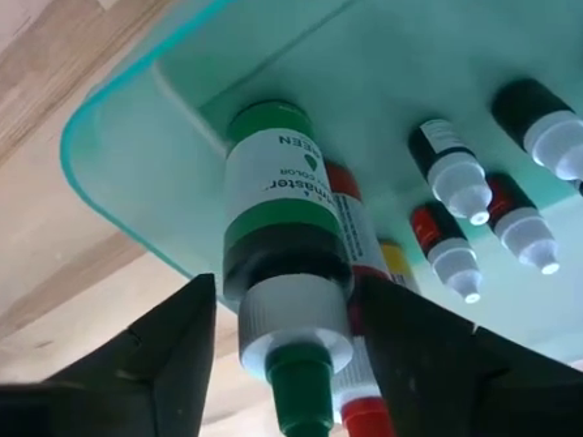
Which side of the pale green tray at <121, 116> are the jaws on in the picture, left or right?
right
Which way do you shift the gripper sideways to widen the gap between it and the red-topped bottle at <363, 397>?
left
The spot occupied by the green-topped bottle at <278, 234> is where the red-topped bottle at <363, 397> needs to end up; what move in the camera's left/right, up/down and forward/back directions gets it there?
left 23 mm; up 44 mm; back 11 mm
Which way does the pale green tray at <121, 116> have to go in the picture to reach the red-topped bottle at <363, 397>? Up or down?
down
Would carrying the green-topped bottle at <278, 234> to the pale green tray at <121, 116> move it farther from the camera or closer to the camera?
farther
